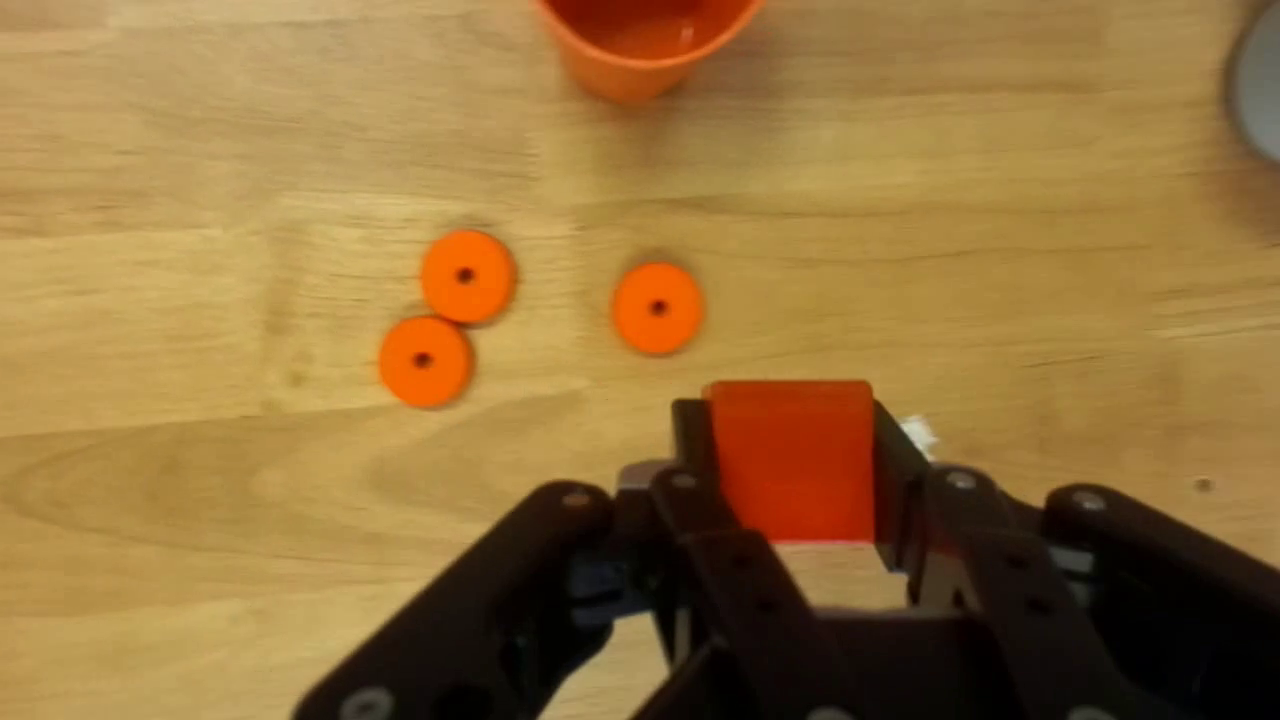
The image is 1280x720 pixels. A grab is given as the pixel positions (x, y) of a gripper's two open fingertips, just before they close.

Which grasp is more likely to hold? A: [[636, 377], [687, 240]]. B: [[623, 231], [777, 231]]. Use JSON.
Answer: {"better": "A", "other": "misses"}

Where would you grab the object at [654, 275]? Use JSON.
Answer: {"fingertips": [[632, 373], [677, 239]]}

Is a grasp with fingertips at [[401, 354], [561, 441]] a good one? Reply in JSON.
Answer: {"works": false, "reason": "finger_hits_object"}

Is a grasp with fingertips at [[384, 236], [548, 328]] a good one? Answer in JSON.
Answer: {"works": true}

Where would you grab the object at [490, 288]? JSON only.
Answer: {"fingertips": [[387, 287], [509, 348]]}

